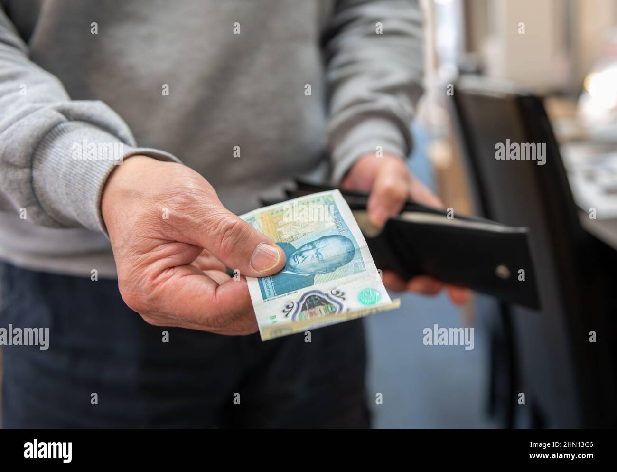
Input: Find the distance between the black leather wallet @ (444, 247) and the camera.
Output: 0.467 metres
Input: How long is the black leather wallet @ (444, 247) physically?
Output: 0.180 metres
